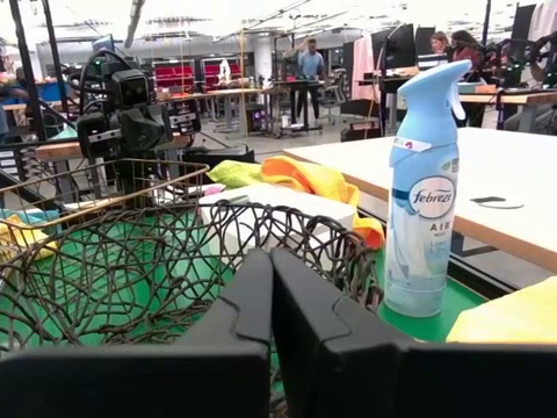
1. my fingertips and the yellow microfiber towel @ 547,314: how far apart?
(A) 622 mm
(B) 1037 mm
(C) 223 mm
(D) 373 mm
(C)
